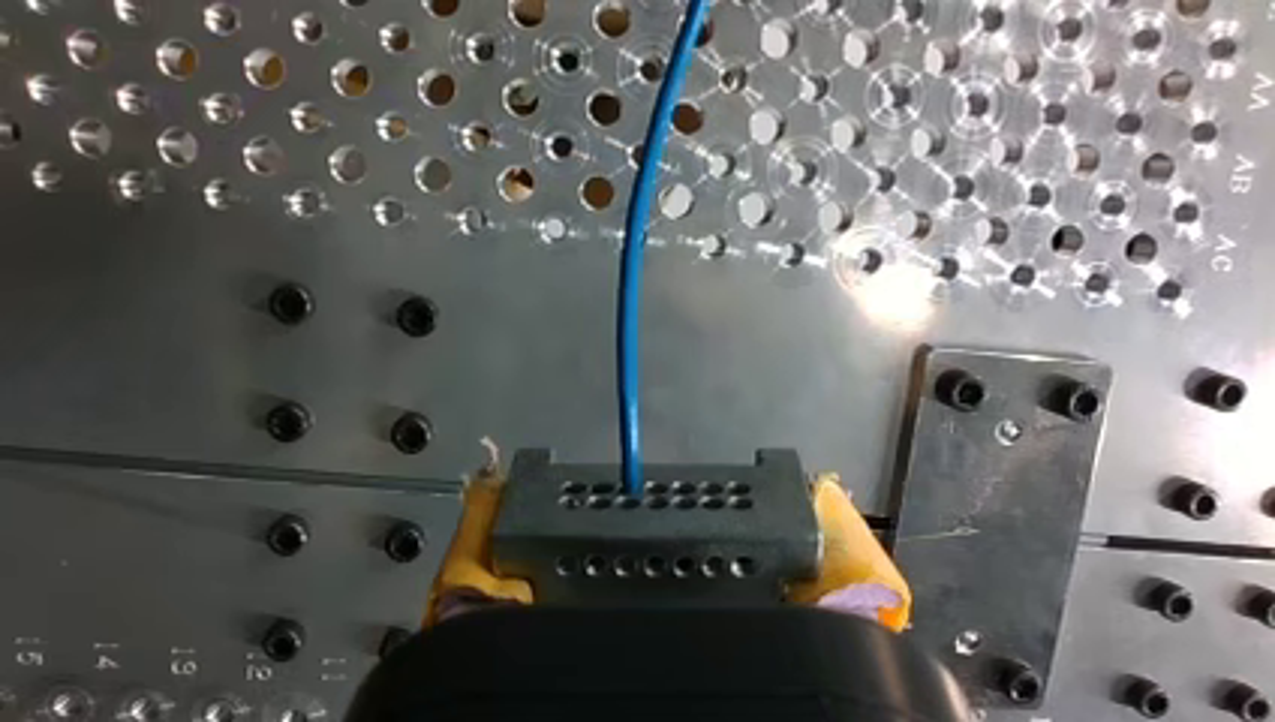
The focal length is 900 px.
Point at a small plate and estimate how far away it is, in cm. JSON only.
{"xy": [999, 497], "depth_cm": 24.1}
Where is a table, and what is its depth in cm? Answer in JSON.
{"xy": [181, 347], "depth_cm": 22.6}
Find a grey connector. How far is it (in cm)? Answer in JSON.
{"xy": [654, 503], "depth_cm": 11.7}
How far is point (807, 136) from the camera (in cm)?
22.3
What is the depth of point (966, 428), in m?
0.237
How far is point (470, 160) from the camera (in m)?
0.220
